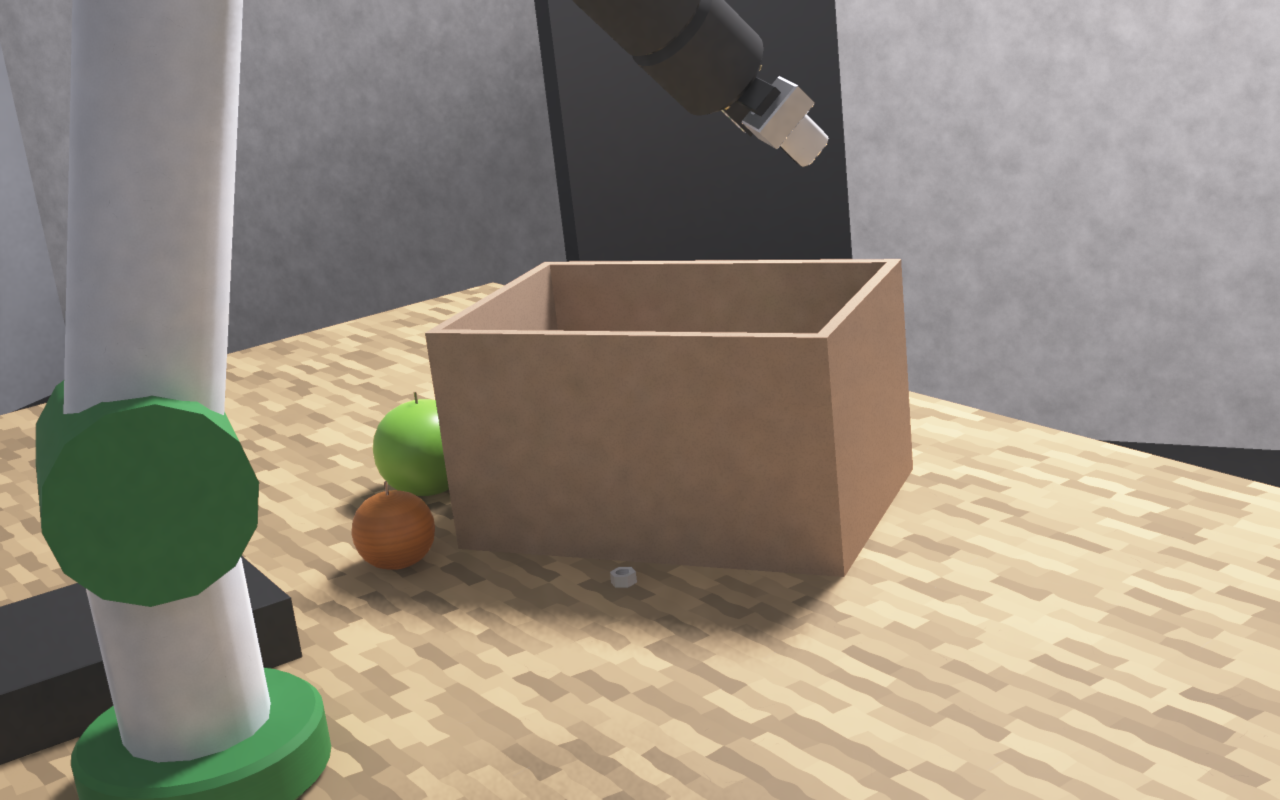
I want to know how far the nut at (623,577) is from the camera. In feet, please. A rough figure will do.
~4 feet

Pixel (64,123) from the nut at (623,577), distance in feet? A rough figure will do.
~12 feet

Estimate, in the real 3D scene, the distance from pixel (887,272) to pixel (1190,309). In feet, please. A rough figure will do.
~8 feet

